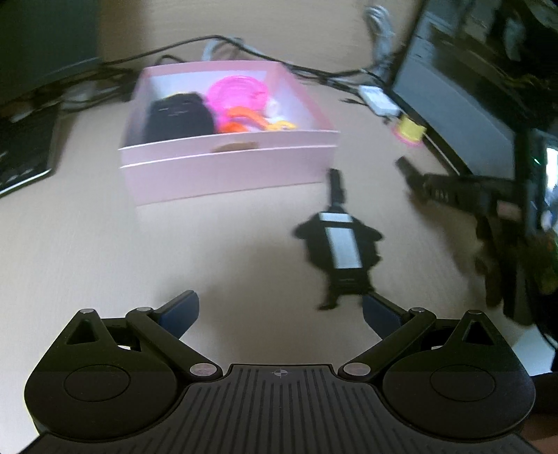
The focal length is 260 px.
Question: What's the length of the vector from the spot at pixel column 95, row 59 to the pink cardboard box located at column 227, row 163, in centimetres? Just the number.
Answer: 24.7

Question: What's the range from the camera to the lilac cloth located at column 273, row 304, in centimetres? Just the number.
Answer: no lilac cloth in this image

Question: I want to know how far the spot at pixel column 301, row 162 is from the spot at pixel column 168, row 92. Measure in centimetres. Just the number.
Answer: 22.8

